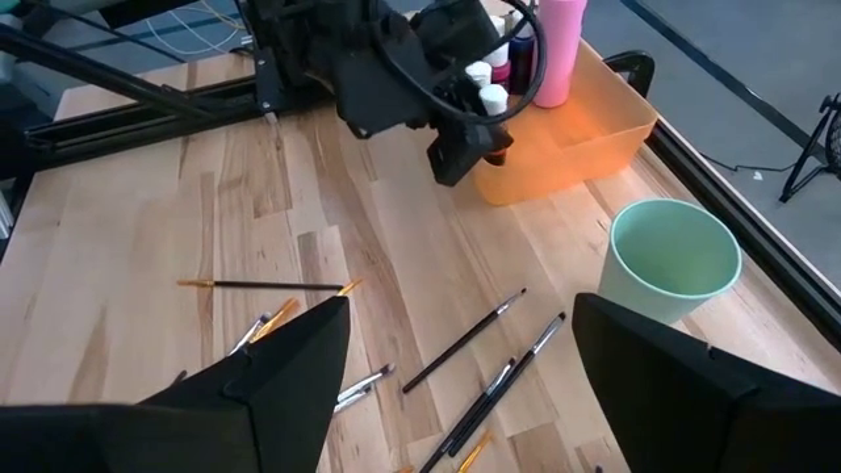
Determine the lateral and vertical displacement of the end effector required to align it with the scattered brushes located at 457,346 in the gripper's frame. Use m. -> Move 0.014 m to the right and 0.160 m down.
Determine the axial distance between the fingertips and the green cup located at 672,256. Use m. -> About 0.210 m along the axis.
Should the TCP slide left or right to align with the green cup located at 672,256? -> Hmm, right.
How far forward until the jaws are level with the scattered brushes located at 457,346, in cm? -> That'd be 21.1 cm.
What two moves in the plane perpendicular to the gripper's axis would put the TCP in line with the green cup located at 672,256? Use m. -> To line the gripper up with the green cup located at 672,256 in its own frame, it should move 0.180 m to the right and 0.077 m down.
